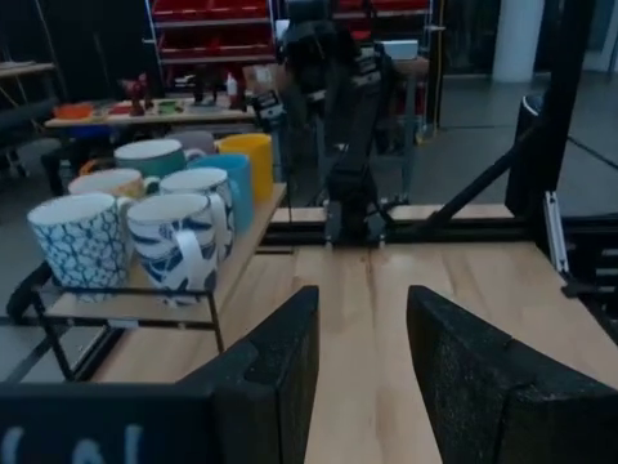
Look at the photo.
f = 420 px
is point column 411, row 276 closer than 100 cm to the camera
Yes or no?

yes

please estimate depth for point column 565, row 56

Roughly 67.8 cm from the viewpoint.

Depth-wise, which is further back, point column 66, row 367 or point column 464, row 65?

It's point column 464, row 65.

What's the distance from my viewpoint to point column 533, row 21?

I'd say 455.6 cm.

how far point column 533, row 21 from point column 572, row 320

Approximately 515.1 cm.

